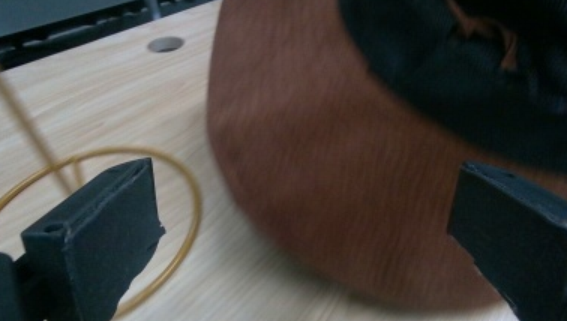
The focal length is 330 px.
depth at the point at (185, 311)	191 mm
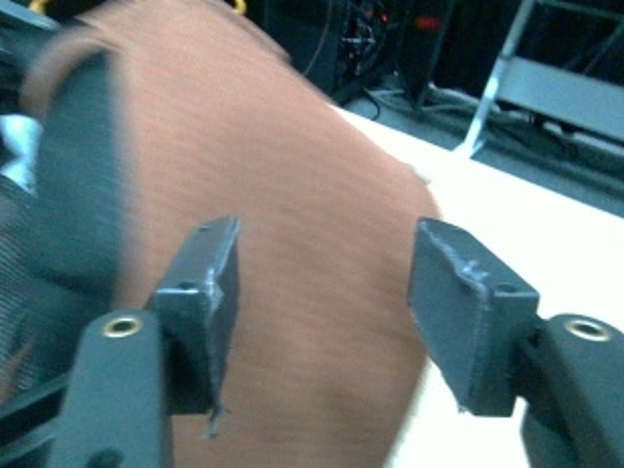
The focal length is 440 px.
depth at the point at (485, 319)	74 mm
